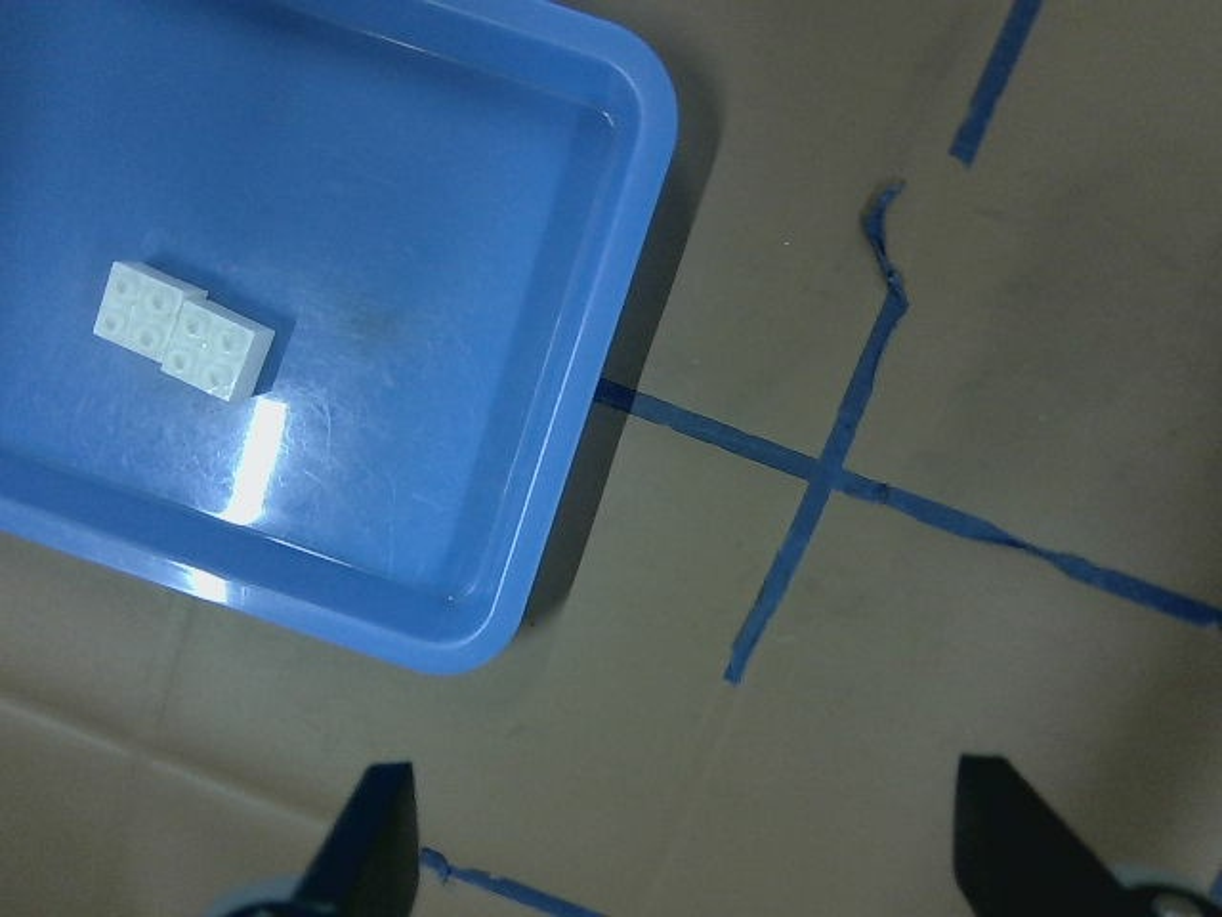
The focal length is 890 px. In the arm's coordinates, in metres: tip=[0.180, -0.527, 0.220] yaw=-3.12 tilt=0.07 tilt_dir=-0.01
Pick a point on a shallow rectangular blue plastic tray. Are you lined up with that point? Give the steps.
Shallow rectangular blue plastic tray: at (413, 182)
Spot straight below the gripper: (680, 534)
Gap right in the picture ~ -0.109 m
Gap up in the picture ~ 0.150 m
Picture right, in the arm's axes = (cos(yaw), sin(yaw)) = (cos(-3.12), sin(-3.12)) = (-1.000, -0.022)
Picture up, in the arm's axes = (-sin(yaw), cos(yaw)) = (0.022, -1.000)
Move = gap right * picture right + gap up * picture up = -0.109 * (-1.000, -0.022) + 0.150 * (0.022, -1.000) = (0.112, -0.148) m
Target = tip + move = (0.180, -0.527) + (0.112, -0.148) = (0.292, -0.675) m
Length of the move = sqrt(0.112**2 + (-0.148)**2) = 0.186 m
Lined up (within 0.02 m)? 0.186 >= 0.02, so no
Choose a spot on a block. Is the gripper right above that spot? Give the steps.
Block: at (218, 348)
Spot straight below the gripper: (680, 534)
Gap right in the picture ~ -0.189 m
Gap up in the picture ~ 0.083 m
Picture right, in the arm's axes = (cos(yaw), sin(yaw)) = (cos(-3.12), sin(-3.12)) = (-1.000, -0.022)
Picture up, in the arm's axes = (-sin(yaw), cos(yaw)) = (0.022, -1.000)
Move = gap right * picture right + gap up * picture up = -0.189 * (-1.000, -0.022) + 0.083 * (0.022, -1.000) = (0.191, -0.079) m
Target = tip + move = (0.180, -0.527) + (0.191, -0.079) = (0.371, -0.606) m
Length of the move = sqrt(0.191**2 + (-0.079)**2) = 0.207 m
Lined up (within 0.02 m)? 0.207 >= 0.02, so no
